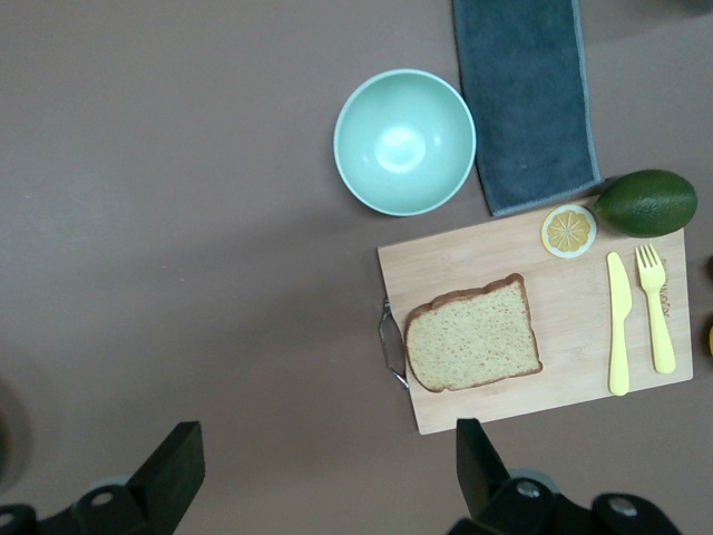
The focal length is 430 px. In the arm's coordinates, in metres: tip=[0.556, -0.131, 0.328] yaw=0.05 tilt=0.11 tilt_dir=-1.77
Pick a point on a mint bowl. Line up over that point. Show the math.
Mint bowl: pixel (404, 130)
Going straight down, the gripper lands at: (354, 258)
Gap right in the picture: about 0.054 m
Gap up in the picture: about 0.135 m
Picture right, in the arm's axes = (cos(yaw), sin(yaw)) = (cos(0.05), sin(0.05)) = (0.999, 0.050)
Picture up, in the arm's axes = (-sin(yaw), cos(yaw)) = (-0.050, 0.999)
Move = gap right * picture right + gap up * picture up = 0.054 * (0.999, 0.050) + 0.135 * (-0.050, 0.999) = (0.047, 0.138) m
New position = tip + move = (0.556, -0.131) + (0.047, 0.138) = (0.603, 0.007) m
Distance to move = sqrt(0.047^2 + 0.138^2) = 0.146 m
Already lined up (within 0.02 m)? 0.146 >= 0.02, so no
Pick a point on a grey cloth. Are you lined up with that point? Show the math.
Grey cloth: pixel (520, 52)
Going straight down, the gripper lands at: (354, 258)
Gap right in the picture: about 0.170 m
Gap up in the picture: about 0.212 m
Picture right, in the arm's axes = (cos(yaw), sin(yaw)) = (cos(0.05), sin(0.05)) = (0.999, 0.050)
Picture up, in the arm's axes = (-sin(yaw), cos(yaw)) = (-0.050, 0.999)
Move = gap right * picture right + gap up * picture up = 0.170 * (0.999, 0.050) + 0.212 * (-0.050, 0.999) = (0.159, 0.220) m
New position = tip + move = (0.556, -0.131) + (0.159, 0.220) = (0.715, 0.089) m
Distance to move = sqrt(0.159^2 + 0.220^2) = 0.271 m
Lined up (within 0.02 m)? 0.271 >= 0.02, so no
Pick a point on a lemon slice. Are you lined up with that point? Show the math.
Lemon slice: pixel (568, 233)
Going straight down, the gripper lands at: (354, 258)
Gap right in the picture: about 0.232 m
Gap up in the picture: about 0.029 m
Picture right, in the arm's axes = (cos(yaw), sin(yaw)) = (cos(0.05), sin(0.05)) = (0.999, 0.050)
Picture up, in the arm's axes = (-sin(yaw), cos(yaw)) = (-0.050, 0.999)
Move = gap right * picture right + gap up * picture up = 0.232 * (0.999, 0.050) + 0.029 * (-0.050, 0.999) = (0.230, 0.041) m
New position = tip + move = (0.556, -0.131) + (0.230, 0.041) = (0.786, -0.090) m
Distance to move = sqrt(0.230^2 + 0.041^2) = 0.234 m
Lined up (within 0.02 m)? 0.234 >= 0.02, so no
